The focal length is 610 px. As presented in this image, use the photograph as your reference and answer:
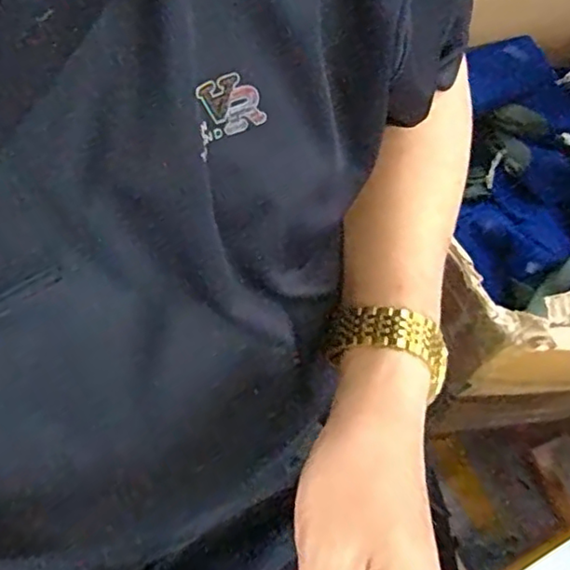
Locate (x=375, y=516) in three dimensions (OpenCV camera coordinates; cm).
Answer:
(3.8, 8.7, 26.2)

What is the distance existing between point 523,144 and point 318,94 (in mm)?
778

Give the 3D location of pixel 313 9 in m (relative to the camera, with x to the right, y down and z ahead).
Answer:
(0.010, -0.096, 0.196)

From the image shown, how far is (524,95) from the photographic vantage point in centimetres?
90.7

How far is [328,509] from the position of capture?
0.269 m

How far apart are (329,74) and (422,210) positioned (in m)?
0.124

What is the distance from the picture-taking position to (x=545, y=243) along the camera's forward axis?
33.86 inches

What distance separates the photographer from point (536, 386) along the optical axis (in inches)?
22.67

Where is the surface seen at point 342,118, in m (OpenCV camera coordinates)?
(0.025, -0.071, 0.245)

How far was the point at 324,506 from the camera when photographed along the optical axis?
0.887 feet

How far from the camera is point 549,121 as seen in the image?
879 millimetres

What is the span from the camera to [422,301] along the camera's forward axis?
30.7cm

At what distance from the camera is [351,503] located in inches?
10.48

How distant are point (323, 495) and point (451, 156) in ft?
0.618

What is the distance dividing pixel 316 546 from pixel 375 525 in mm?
25

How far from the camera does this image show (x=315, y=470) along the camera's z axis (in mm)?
282
